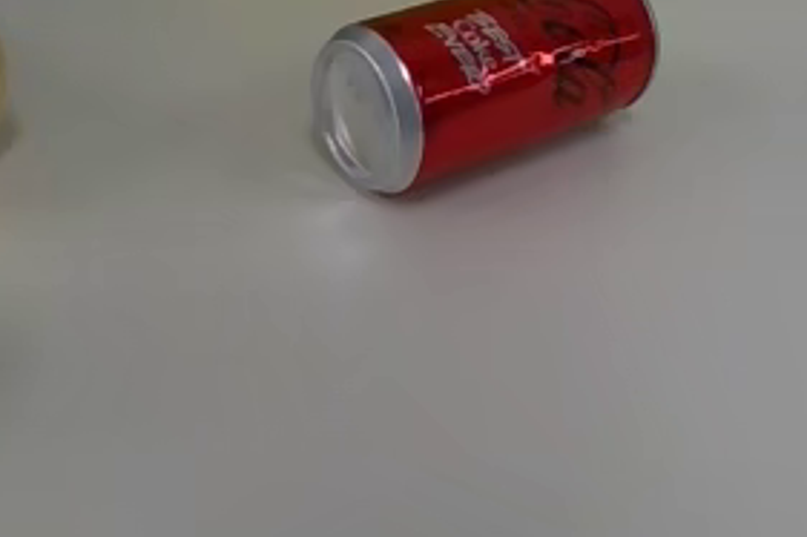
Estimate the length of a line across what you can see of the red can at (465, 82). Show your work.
Real size: about 11.4 cm
Edge pixels: (318, 126), (654, 28)
Size in the image = sqrt((654 - 318)^2 + (126 - 28)^2) = 350 px
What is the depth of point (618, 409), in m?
0.289
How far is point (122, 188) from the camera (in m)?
0.349
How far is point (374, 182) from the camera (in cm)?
34.5
